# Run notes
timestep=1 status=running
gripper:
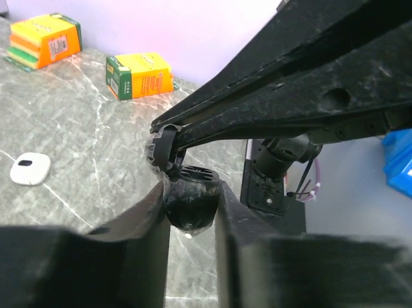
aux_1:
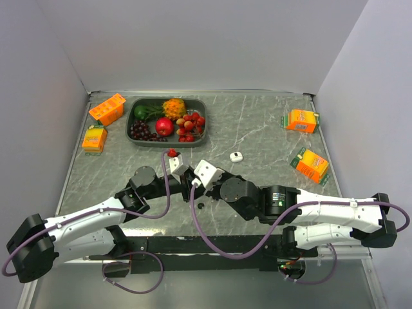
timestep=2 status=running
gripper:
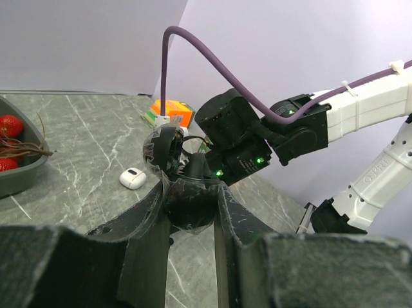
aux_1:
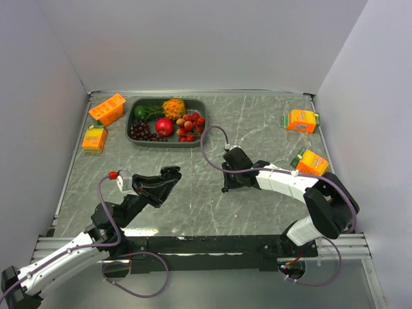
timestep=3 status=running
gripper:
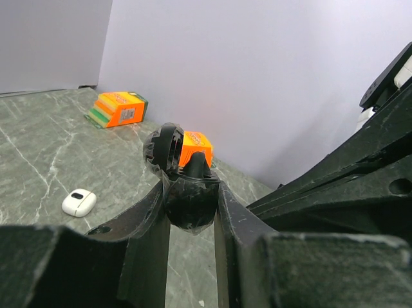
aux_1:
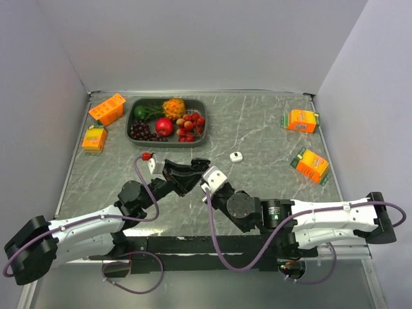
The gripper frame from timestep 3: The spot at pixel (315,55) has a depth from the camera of 61.2 cm.
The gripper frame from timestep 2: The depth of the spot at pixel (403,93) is 32.2 cm.
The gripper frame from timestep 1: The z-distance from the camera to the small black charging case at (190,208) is 10.6 cm.
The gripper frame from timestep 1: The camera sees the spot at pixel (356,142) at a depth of 68.6 cm.
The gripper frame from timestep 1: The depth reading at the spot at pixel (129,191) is 40.6 cm.
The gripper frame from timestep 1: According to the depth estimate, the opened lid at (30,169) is 36.2 cm from the camera.
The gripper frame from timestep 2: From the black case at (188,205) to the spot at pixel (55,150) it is 49.4 cm.
